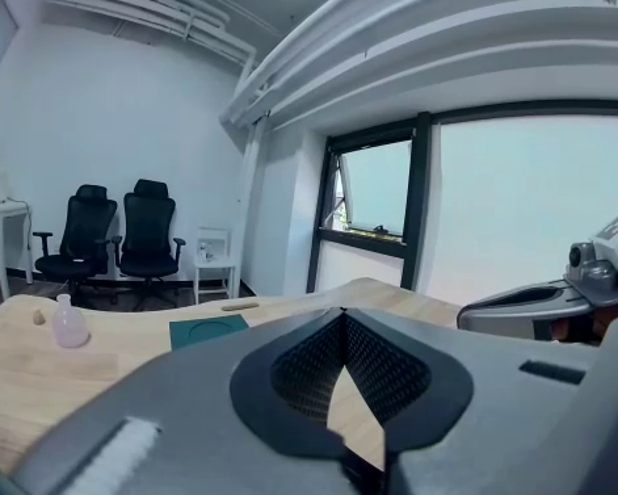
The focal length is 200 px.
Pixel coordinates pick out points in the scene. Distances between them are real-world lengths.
The segment joining the spot at pixel (251, 296) and the spot at pixel (301, 145) has a length of 1.83 meters.
The segment joining the spot at pixel (526, 219) and the spot at pixel (365, 230) has a length of 1.32 meters.
The segment joining the spot at pixel (196, 74) and the spot at pixel (302, 70) has a length of 1.72 meters.
Ranking the spot at pixel (526, 219) and the spot at pixel (251, 296) by depth, the farther comes out as the spot at pixel (251, 296).
Looking through the camera, the spot at pixel (302, 70) is about 1.03 meters away.
Of the spot at pixel (240, 70) and the spot at pixel (196, 74), the shallower in depth is the spot at pixel (196, 74).
Relative to the camera, the spot at pixel (301, 145) sits at a depth of 1.60 meters.
From the look of it, the spot at pixel (365, 230) is 1.83 meters from the camera.
